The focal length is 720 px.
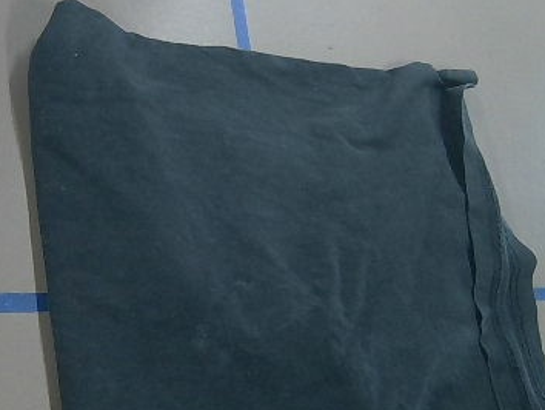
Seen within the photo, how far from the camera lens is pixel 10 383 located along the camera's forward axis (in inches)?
13.18

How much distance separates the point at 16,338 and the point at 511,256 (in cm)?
35.2

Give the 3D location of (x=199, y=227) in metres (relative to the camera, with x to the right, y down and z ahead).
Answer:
(-0.041, 0.013, 0.402)

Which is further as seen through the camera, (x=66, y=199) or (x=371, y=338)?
(x=371, y=338)

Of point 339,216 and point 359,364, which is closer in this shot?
point 359,364

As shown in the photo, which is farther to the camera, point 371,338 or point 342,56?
point 342,56

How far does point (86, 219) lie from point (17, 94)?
8.4 cm

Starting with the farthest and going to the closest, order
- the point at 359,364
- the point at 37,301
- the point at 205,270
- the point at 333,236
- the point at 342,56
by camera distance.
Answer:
the point at 342,56
the point at 333,236
the point at 359,364
the point at 205,270
the point at 37,301

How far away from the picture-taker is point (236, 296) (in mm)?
398

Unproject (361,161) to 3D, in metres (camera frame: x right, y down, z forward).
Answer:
(0.060, -0.030, 0.498)

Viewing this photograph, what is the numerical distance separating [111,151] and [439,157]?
257 mm

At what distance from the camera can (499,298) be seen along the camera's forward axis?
0.52 metres

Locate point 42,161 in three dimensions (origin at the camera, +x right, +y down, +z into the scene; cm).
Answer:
(-12.3, -2.4, 37.7)

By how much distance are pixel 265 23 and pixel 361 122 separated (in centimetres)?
9.6

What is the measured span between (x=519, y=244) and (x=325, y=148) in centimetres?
16.8

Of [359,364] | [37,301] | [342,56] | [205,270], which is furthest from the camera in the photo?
[342,56]

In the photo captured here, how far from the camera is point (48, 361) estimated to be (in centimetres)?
34.9

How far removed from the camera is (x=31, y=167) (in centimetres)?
38.2

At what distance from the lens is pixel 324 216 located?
45.8cm

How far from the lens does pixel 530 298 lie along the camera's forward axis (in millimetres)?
535

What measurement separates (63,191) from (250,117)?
0.464ft

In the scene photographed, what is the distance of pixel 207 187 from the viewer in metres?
0.42

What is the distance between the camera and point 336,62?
53.6 cm
